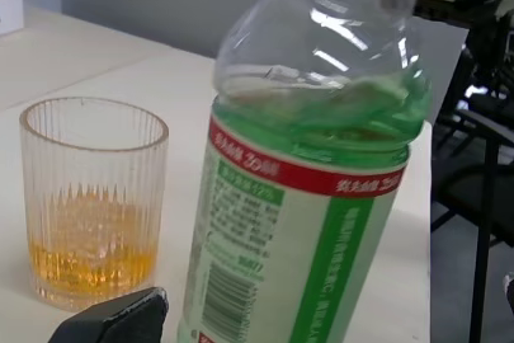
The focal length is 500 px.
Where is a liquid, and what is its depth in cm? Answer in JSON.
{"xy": [105, 269], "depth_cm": 25.5}
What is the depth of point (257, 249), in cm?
15.7
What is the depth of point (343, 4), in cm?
13.5
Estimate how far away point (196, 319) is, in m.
0.182
